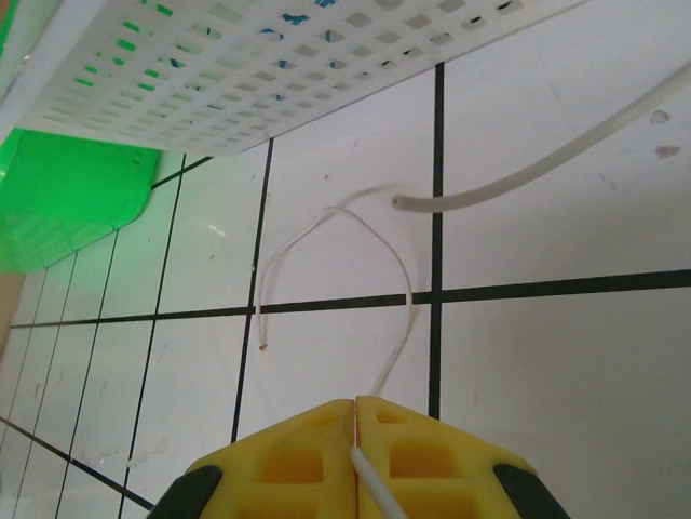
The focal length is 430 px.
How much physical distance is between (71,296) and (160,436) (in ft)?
0.768

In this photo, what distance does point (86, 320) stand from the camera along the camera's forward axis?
1.149 ft

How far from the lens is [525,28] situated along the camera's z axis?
136mm

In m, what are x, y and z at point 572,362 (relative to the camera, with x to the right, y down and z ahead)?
(0.057, 0.025, 0.106)

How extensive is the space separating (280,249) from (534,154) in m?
0.115

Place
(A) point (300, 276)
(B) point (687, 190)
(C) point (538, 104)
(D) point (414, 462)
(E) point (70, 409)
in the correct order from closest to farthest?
(D) point (414, 462) → (B) point (687, 190) → (C) point (538, 104) → (A) point (300, 276) → (E) point (70, 409)

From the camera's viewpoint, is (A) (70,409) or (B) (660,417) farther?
(A) (70,409)

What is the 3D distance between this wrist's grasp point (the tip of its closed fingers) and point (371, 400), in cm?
0.9

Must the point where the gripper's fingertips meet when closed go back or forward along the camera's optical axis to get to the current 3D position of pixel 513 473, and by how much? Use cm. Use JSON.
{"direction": "back", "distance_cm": 3.2}

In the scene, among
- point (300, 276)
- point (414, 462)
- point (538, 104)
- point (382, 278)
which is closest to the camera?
point (414, 462)

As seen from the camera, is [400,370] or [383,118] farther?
[383,118]

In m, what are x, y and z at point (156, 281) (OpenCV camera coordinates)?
(-0.124, 0.012, 0.278)

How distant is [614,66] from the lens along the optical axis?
11.5 centimetres

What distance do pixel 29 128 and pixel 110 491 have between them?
208 millimetres

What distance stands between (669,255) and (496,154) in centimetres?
5.6

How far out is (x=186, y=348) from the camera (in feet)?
0.761

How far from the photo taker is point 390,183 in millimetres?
160

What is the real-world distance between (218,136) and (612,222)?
0.168 metres

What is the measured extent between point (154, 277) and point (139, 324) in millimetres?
33

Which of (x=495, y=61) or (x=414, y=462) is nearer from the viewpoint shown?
(x=414, y=462)

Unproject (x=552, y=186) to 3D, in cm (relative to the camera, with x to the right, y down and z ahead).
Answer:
(5.8, -2.2, 11.9)

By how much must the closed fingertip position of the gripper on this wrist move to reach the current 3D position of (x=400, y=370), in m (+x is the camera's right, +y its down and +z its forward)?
(0.016, 0.000, 0.046)

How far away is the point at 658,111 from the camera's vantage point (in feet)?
0.347

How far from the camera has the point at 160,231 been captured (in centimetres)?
29.1

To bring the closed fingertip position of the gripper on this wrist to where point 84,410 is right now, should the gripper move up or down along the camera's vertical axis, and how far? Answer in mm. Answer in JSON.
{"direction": "down", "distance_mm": 73}

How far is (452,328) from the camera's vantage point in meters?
0.129

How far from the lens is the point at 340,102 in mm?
178
